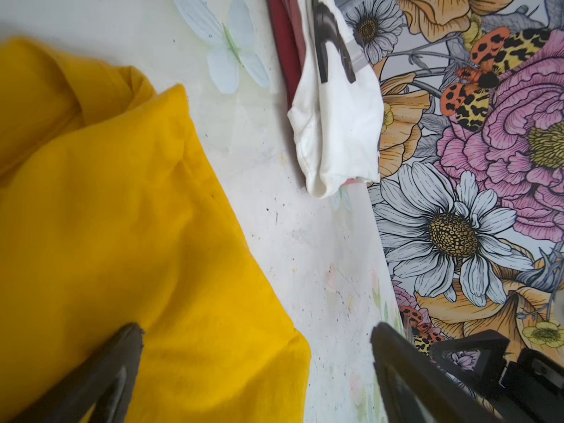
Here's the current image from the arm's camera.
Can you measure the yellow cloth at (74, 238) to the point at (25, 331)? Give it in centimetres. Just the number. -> 2.8
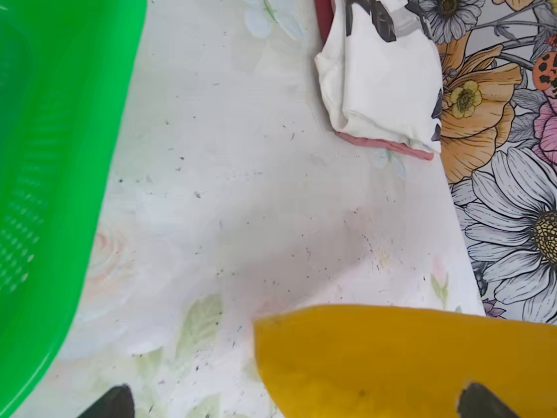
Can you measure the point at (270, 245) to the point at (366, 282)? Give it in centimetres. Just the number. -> 14.4
